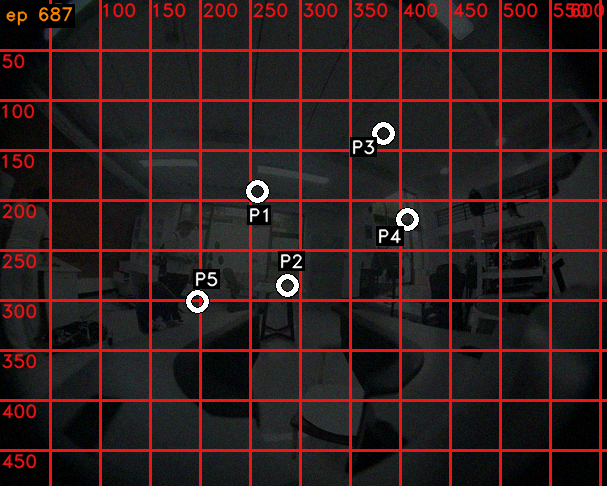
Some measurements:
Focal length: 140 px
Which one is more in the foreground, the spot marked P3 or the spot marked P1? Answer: spot marked P3
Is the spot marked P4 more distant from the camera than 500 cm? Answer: yes
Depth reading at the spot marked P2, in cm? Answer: 244
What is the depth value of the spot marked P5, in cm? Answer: 315
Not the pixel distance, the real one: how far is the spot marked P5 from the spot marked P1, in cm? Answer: 348
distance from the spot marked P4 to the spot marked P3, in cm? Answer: 616
